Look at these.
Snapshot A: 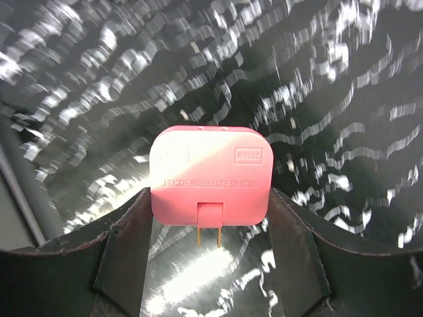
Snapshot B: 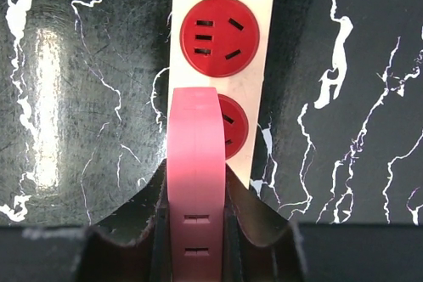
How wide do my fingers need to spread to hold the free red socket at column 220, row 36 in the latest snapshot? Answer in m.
0.036
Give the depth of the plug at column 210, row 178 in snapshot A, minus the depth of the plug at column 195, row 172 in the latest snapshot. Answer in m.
0.037
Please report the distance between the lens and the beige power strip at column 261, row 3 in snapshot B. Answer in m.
0.149
